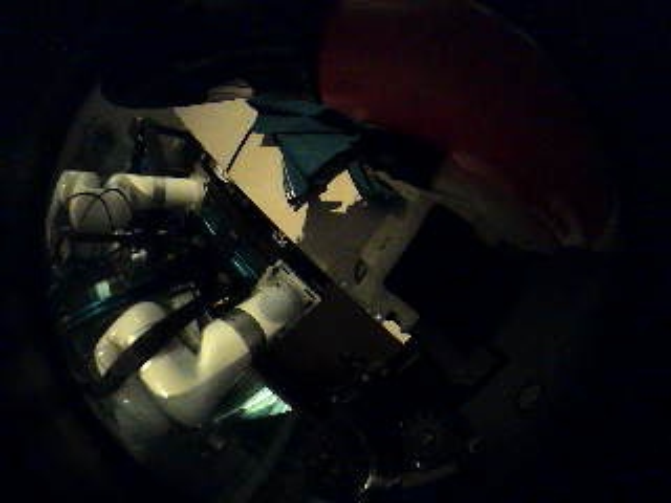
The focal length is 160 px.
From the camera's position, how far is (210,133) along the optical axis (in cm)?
31.6

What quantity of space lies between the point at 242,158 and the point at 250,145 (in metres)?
0.04

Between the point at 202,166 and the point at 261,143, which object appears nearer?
the point at 261,143

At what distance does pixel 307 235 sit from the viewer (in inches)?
11.11

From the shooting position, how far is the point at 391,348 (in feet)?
3.83

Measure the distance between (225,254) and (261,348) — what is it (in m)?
0.32

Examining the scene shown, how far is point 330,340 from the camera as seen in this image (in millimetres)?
1320

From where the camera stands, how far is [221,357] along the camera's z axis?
6.79 inches

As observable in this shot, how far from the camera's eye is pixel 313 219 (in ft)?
0.90

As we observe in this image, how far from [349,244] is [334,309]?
1111 millimetres

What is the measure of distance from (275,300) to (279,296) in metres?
0.02

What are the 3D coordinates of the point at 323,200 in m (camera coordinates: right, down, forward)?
(-0.018, -0.082, 0.263)

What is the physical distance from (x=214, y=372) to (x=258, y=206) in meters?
0.31

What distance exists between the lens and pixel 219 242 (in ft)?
1.39

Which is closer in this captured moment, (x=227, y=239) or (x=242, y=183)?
(x=242, y=183)

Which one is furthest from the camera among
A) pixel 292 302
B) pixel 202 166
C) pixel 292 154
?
pixel 202 166

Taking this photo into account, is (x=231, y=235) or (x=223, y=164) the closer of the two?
(x=223, y=164)

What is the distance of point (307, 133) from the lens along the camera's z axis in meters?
0.22

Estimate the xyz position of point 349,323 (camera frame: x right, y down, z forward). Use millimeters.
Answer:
(120, 629, 1240)

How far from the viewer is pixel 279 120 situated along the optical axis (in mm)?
222

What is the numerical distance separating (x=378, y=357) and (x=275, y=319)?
4.432 feet

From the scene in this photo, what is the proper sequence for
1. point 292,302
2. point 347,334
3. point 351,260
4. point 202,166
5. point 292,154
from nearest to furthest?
point 292,154 < point 351,260 < point 292,302 < point 202,166 < point 347,334

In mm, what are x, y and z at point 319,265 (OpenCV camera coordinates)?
(-27, 30, 285)
